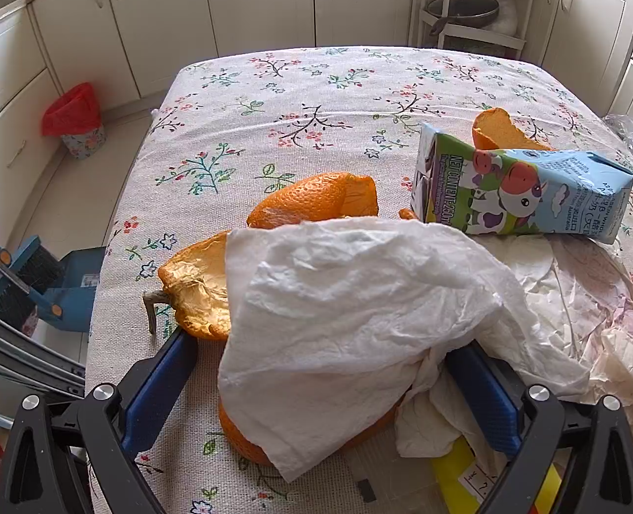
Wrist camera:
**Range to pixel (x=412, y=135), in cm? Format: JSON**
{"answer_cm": 19}

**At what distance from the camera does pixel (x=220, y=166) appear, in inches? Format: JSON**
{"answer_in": 7}

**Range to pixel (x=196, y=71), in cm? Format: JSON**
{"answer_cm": 25}

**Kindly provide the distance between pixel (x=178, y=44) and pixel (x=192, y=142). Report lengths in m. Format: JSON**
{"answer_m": 1.05}

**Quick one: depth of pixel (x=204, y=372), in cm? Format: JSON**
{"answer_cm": 11}

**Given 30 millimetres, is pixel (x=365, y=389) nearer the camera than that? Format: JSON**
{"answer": false}

